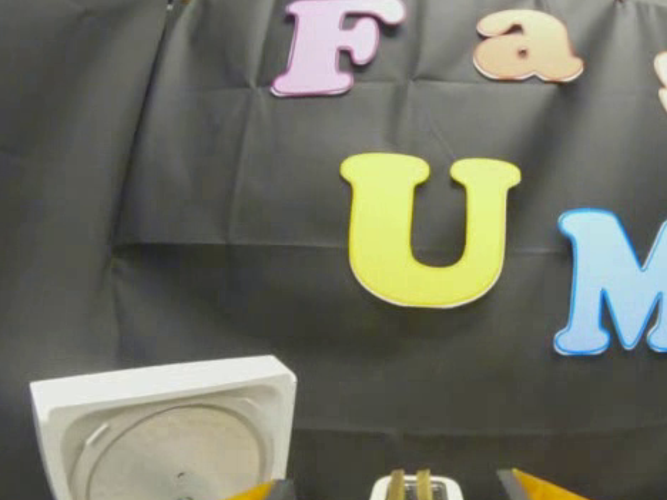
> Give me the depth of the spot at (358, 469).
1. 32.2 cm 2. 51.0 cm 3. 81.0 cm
3.
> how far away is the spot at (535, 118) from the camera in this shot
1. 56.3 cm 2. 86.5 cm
2.
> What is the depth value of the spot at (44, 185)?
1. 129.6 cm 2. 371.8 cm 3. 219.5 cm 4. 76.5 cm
4.
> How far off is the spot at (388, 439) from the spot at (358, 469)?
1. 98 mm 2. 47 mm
1.
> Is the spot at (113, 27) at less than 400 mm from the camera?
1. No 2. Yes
1.
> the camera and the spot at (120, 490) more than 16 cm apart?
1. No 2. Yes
2.
